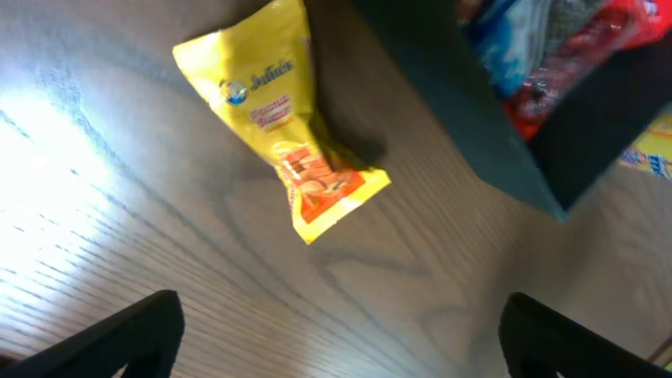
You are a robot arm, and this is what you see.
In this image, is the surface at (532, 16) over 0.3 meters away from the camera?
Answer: no
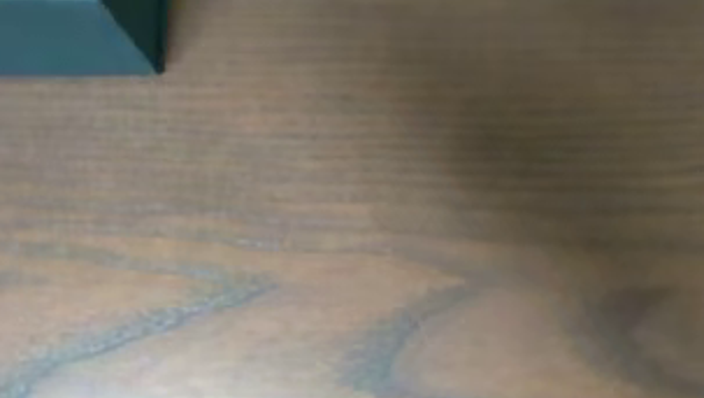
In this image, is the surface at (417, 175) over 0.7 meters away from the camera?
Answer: no
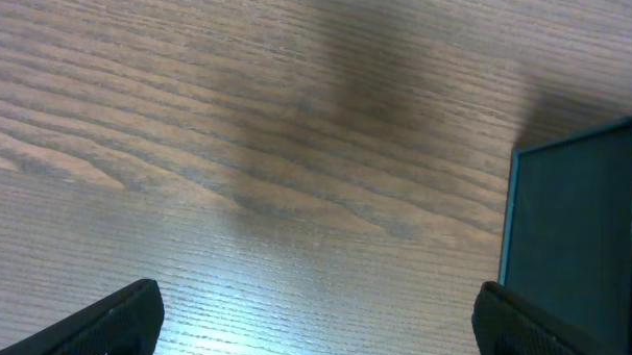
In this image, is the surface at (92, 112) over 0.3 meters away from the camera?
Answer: no
